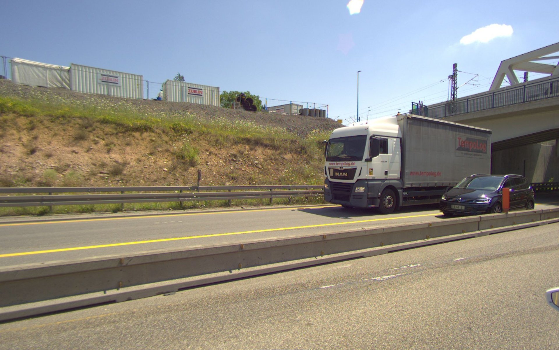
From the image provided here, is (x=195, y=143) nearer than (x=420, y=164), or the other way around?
(x=420, y=164)

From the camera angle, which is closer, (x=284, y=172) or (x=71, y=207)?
(x=71, y=207)

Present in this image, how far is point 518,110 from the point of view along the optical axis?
22288 millimetres

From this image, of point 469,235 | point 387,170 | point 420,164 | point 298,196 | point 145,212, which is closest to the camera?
point 469,235

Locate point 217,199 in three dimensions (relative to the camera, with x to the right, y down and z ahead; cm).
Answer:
(-270, 92, 1212)

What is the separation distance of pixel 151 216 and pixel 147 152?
312 inches

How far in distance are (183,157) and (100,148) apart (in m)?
4.16

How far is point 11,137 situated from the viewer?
13.6m

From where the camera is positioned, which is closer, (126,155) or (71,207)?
(71,207)

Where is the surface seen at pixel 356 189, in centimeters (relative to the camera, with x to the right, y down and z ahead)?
(302, 48, 1157)

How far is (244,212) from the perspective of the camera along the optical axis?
10.3 meters

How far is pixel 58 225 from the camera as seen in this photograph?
7506mm

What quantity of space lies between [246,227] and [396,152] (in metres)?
7.05

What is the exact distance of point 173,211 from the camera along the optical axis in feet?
33.4

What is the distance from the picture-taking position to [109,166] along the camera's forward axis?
14275mm

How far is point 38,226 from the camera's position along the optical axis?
735 centimetres

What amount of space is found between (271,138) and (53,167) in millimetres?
12611

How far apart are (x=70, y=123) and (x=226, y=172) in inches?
342

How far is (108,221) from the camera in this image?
322 inches

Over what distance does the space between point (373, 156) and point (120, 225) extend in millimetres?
8692

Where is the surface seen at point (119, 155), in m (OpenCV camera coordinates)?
(-8.63, -1.11, 15.28)

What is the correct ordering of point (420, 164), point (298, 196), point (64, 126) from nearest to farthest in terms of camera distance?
point (420, 164) → point (298, 196) → point (64, 126)

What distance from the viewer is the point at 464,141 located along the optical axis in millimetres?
14279
